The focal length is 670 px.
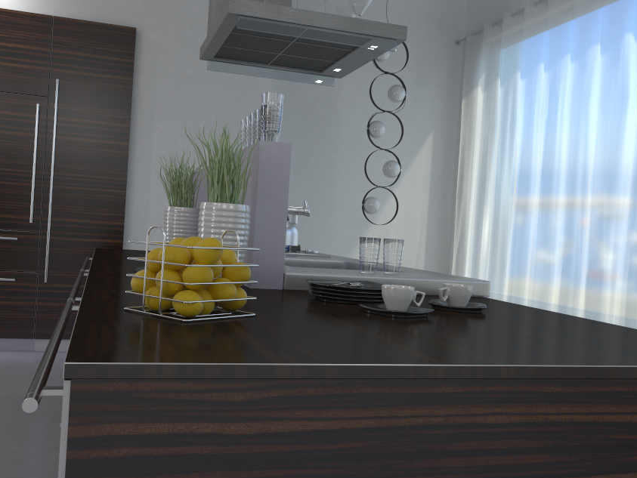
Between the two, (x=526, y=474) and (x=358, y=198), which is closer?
(x=526, y=474)

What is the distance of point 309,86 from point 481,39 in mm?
1734

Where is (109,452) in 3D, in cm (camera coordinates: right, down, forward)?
(-27, 28, 85)

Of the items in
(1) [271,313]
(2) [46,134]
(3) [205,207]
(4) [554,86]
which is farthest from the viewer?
(4) [554,86]

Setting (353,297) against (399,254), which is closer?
(353,297)

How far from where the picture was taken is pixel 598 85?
192 inches

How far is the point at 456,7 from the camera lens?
6.93m

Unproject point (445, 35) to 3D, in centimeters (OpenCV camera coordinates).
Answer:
(130, -208, 691)

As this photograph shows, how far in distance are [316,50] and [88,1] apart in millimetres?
2293

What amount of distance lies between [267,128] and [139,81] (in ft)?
11.3

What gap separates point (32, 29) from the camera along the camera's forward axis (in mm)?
4858

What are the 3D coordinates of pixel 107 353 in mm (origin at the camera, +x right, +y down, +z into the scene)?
(-286, 156, 902)

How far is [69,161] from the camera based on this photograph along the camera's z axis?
4.96m

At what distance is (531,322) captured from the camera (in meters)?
1.61

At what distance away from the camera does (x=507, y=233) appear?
594 cm

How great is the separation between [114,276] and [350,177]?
470 cm

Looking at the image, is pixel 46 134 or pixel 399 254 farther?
pixel 46 134

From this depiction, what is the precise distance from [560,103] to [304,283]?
4017 mm

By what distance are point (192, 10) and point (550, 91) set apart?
2.92 meters

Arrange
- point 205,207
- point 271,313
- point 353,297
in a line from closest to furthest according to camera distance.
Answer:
point 271,313 → point 353,297 → point 205,207

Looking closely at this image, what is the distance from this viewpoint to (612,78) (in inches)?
188

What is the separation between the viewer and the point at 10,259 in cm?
486

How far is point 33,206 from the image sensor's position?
4898mm
